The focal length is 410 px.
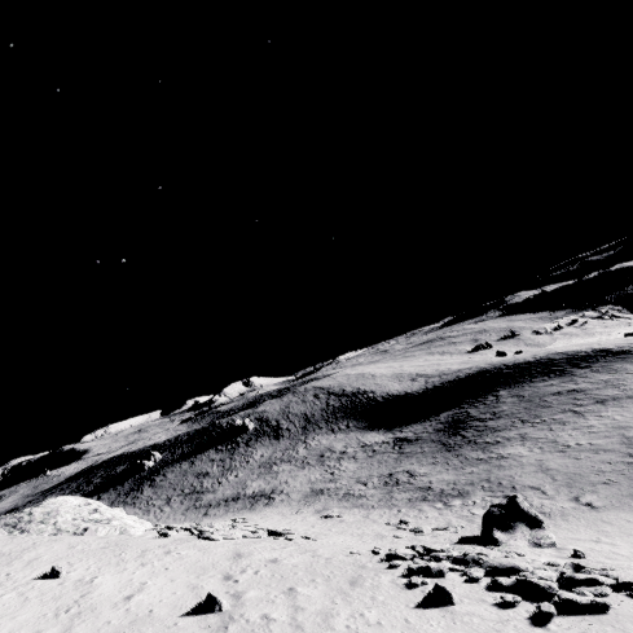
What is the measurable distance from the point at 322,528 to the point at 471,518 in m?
10.4

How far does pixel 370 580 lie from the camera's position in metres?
14.0

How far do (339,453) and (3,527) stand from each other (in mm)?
50573

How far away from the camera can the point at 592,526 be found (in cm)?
2249

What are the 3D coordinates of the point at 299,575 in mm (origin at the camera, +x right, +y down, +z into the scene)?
(-643, 9481, 14774)

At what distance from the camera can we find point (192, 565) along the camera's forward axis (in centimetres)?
1652

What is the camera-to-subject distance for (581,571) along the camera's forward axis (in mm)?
13313

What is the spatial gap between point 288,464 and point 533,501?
1922 inches

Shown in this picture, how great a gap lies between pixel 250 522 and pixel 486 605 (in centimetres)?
3264

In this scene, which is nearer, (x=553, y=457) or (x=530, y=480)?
(x=530, y=480)

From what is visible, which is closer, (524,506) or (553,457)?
(524,506)

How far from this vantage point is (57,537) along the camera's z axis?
22233 mm

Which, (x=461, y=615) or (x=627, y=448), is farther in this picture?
(x=627, y=448)

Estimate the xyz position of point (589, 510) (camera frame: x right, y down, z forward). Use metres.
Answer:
(15.97, 11.54, 24.60)

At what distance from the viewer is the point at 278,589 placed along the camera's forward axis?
1343 cm

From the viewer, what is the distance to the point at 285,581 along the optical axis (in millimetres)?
14152

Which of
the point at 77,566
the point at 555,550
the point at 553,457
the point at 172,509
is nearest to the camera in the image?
the point at 77,566

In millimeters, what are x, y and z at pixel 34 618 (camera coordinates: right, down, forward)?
(-8451, 9077, 11850)

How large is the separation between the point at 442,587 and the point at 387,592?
1.87 m

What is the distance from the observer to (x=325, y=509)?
136 ft

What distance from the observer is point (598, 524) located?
73.7ft

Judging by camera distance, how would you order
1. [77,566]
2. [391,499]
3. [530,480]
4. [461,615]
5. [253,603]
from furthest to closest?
[391,499] > [530,480] > [77,566] > [253,603] > [461,615]

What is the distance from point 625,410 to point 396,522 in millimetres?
28535
